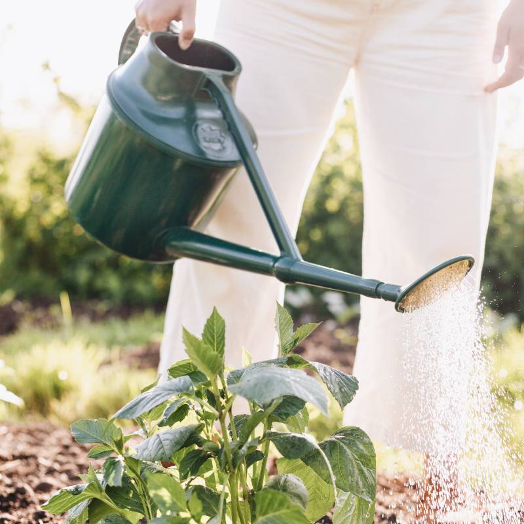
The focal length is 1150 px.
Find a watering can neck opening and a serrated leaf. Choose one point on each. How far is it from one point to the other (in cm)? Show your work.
Watering can neck opening: at (196, 56), depth ≈ 168.2 cm
Serrated leaf: at (279, 386), depth ≈ 114.5 cm
Offset in the image plane ≈ 44.1 cm
Depth offset = 168.2 - 114.5 = 53.7 cm
Straight-line distance = √(offset in the image plane² + depth offset²) = √(44.1² + 53.7²) = 69.5 cm
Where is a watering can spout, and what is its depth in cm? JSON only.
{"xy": [316, 272], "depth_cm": 140.2}
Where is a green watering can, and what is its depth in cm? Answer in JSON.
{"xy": [190, 169], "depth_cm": 159.0}
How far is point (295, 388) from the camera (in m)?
1.15
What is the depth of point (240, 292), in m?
1.76
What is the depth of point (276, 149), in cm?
172.3
